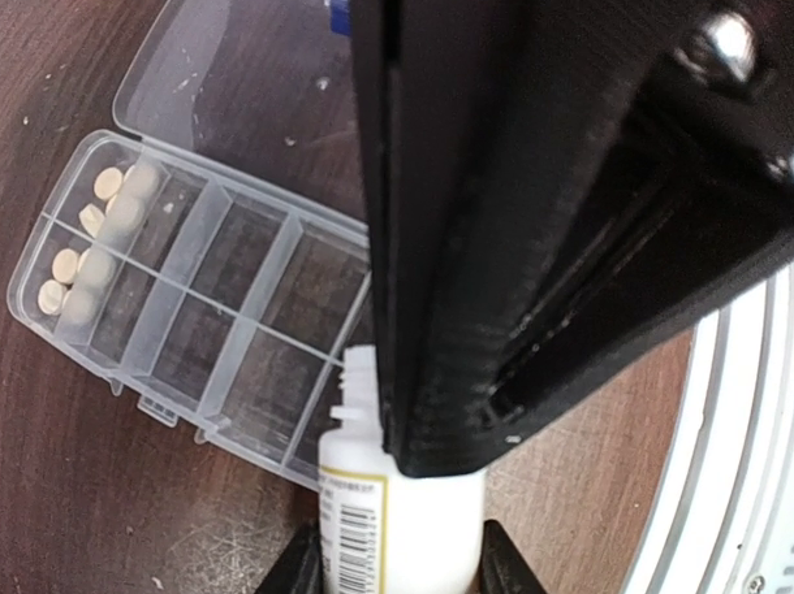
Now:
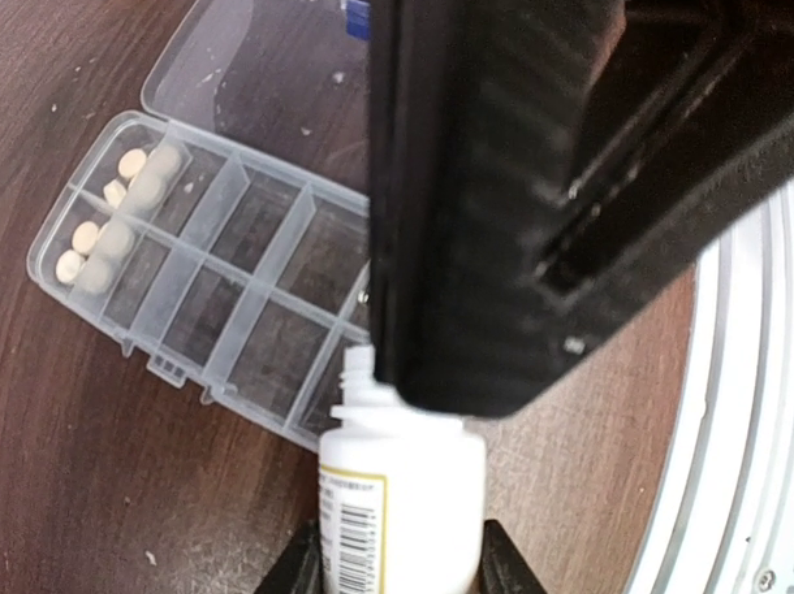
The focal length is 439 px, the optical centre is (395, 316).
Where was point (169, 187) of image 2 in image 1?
[148, 208]
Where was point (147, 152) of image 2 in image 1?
[123, 171]
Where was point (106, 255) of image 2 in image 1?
[88, 284]
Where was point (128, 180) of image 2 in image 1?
[105, 202]
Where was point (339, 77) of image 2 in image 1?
[323, 83]
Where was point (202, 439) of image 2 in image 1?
[199, 471]
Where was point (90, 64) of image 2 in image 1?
[61, 70]
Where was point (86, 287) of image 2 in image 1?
[71, 319]
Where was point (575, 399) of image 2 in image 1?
[573, 420]
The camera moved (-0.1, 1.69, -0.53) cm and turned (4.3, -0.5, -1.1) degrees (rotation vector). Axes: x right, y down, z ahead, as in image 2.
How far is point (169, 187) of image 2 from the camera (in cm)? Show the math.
Same point in image 1: (148, 208)
Lens distortion: too large to triangulate
Estimated depth ~ 12.9 cm
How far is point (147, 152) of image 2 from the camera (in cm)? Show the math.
Same point in image 1: (123, 171)
Lens distortion: too large to triangulate
Estimated depth ~ 12.8 cm
